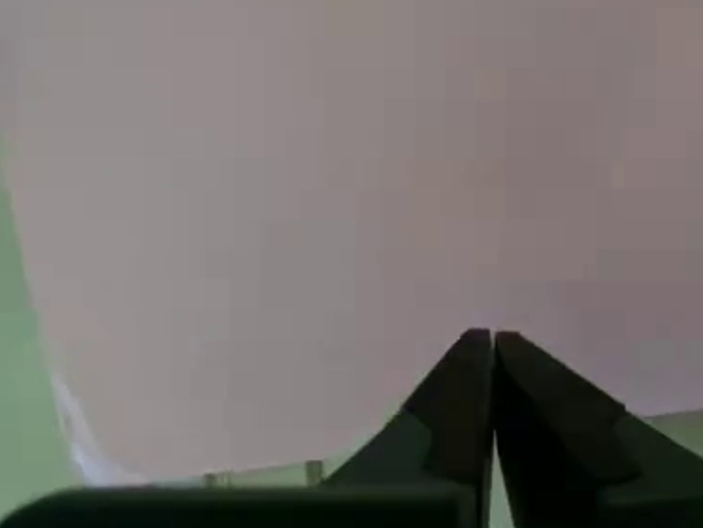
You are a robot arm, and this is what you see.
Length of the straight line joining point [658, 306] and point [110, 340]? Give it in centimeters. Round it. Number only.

14

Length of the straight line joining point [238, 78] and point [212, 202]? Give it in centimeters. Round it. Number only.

3

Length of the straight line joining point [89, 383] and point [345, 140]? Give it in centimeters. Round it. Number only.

10

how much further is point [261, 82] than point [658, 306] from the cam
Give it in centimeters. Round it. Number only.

4

